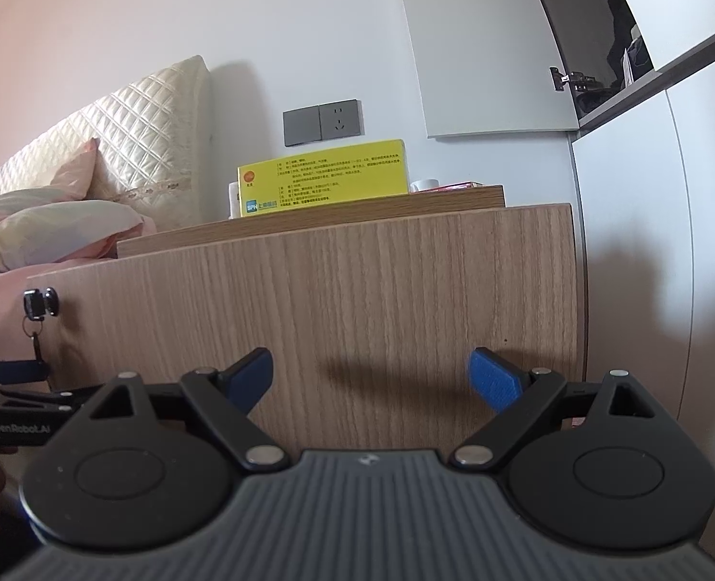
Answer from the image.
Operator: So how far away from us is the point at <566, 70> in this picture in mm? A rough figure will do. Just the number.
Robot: 602
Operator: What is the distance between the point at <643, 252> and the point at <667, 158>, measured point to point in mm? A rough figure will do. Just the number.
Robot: 173
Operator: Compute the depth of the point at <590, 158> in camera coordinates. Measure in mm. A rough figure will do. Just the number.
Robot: 582
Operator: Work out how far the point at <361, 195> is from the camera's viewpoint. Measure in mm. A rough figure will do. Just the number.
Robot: 308
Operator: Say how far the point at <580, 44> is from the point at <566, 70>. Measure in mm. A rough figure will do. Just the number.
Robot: 102
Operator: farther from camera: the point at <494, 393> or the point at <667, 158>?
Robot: point at <667, 158>
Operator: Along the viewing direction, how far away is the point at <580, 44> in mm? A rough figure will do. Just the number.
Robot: 579
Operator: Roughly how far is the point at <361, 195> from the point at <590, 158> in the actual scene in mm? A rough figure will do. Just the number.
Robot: 576
